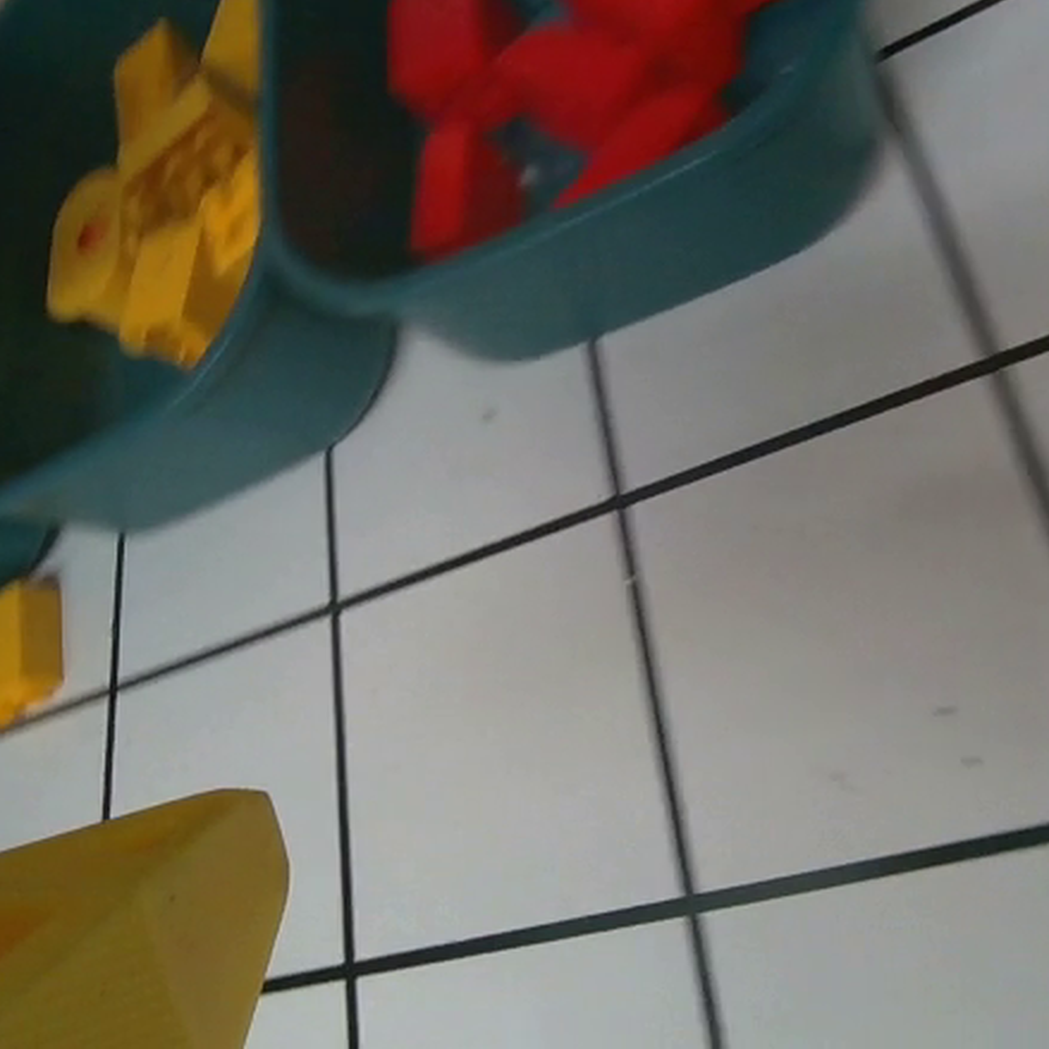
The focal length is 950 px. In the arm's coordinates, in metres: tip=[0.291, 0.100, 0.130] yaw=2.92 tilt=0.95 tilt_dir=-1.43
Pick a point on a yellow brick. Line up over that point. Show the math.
Yellow brick: pixel (15, 667)
Where the gripper would land: (936, 854)
Offset right in the image ≈ -0.299 m
Offset up in the image ≈ 0.067 m
Image right, in the arm's axes = (cos(yaw), sin(yaw)) = (cos(2.92), sin(2.92)) = (-0.976, 0.220)
Image up, in the arm's axes = (-sin(yaw), cos(yaw)) = (-0.220, -0.976)
Move = offset right × image right + offset up × image up = -0.299 × (-0.976, 0.220) + 0.067 × (-0.220, -0.976) = (0.277, -0.131) m
Goal = tip + move = (0.291, 0.100) + (0.277, -0.131) = (0.568, -0.031) m
Length of the move = √(0.277² + (-0.131)²) = 0.306 m
Lined up before the move (within 0.02 m)? 0.306 ≥ 0.02, so no
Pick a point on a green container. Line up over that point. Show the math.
Green container: pixel (758, 189)
Where the gripper would land: (936, 854)
Offset right in the image ≈ -0.010 m
Offset up in the image ≈ 0.137 m
Image right, in the arm's axes = (cos(yaw), sin(yaw)) = (cos(2.92), sin(2.92)) = (-0.976, 0.220)
Image up, in the arm's axes = (-sin(yaw), cos(yaw)) = (-0.220, -0.976)
Move = offset right × image right + offset up × image up = -0.010 × (-0.976, 0.220) + 0.137 × (-0.220, -0.976) = (-0.020, -0.136) m
Goal = tip + move = (0.291, 0.100) + (-0.020, -0.136) = (0.271, -0.036) m
Length of the move = √((-0.020)² + (-0.136)²) = 0.137 m
Lined up before the move (within 0.02 m)? 0.137 ≥ 0.02, so no
